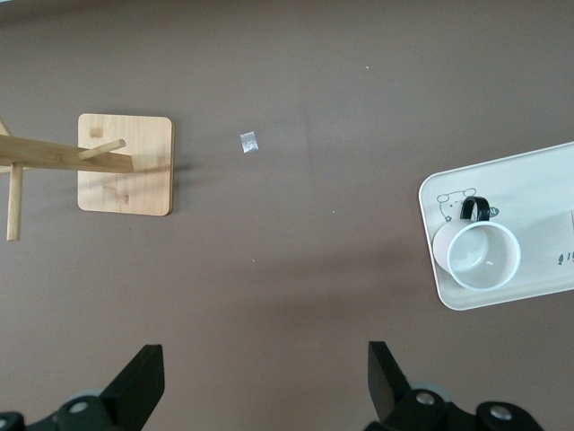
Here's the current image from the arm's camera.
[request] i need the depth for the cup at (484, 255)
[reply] ~54.6 centimetres
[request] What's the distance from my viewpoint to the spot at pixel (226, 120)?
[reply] ~56.2 centimetres
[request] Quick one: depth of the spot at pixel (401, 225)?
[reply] ~55.3 centimetres
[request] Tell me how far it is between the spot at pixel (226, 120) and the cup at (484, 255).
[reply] ~46.5 centimetres
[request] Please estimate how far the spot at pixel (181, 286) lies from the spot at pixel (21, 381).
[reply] ~36.2 centimetres
